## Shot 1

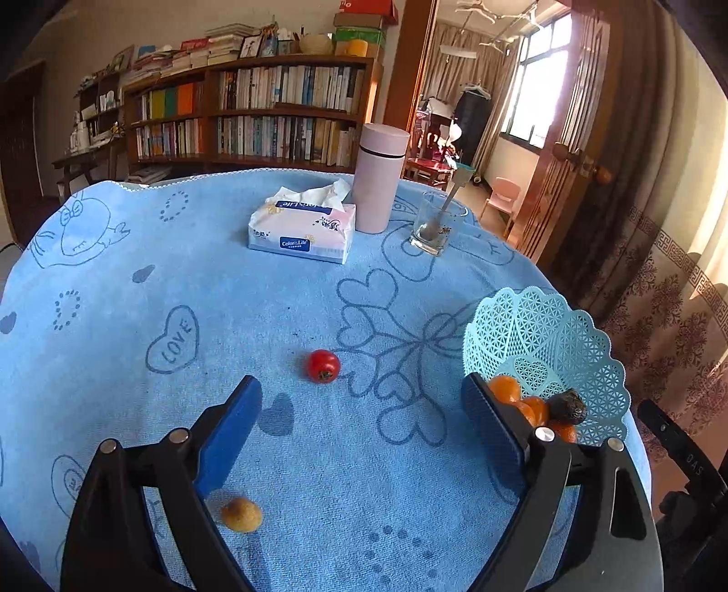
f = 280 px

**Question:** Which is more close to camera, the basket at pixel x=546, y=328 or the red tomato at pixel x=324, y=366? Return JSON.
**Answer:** {"estimate": "red tomato"}

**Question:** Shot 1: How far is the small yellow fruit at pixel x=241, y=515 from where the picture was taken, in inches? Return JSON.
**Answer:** {"estimate_in": 4.9}

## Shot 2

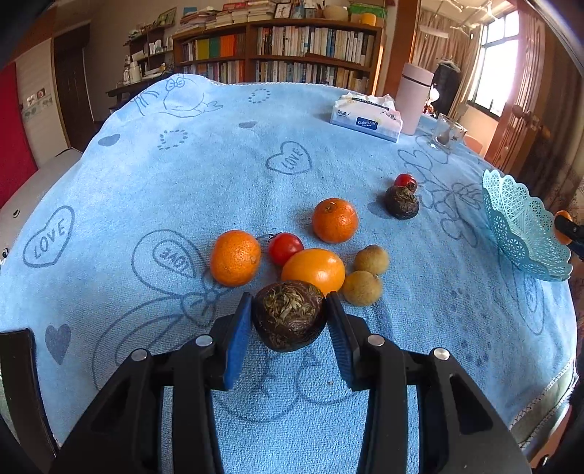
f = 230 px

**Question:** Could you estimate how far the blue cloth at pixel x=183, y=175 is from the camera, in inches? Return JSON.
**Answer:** {"estimate_in": 9.3}

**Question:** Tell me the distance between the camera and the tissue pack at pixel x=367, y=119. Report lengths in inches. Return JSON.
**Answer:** {"estimate_in": 13.0}

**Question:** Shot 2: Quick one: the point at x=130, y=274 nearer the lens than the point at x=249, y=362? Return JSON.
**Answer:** {"estimate": false}

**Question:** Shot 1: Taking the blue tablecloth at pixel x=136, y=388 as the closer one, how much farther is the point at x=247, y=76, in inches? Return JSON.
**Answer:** {"estimate_in": 29.6}

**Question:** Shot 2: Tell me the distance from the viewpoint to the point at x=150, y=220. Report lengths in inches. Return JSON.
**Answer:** {"estimate_in": 7.4}

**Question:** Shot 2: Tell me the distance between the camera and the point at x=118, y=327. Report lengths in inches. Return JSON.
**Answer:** {"estimate_in": 4.6}

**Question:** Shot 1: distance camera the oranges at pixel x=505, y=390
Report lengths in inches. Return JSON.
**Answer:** {"estimate_in": 8.4}

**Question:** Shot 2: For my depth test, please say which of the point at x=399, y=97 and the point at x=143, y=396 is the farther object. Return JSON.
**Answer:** {"estimate": "point at x=399, y=97"}

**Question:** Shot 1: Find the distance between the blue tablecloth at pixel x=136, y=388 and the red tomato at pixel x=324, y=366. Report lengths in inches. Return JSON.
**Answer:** {"estimate_in": 6.9}

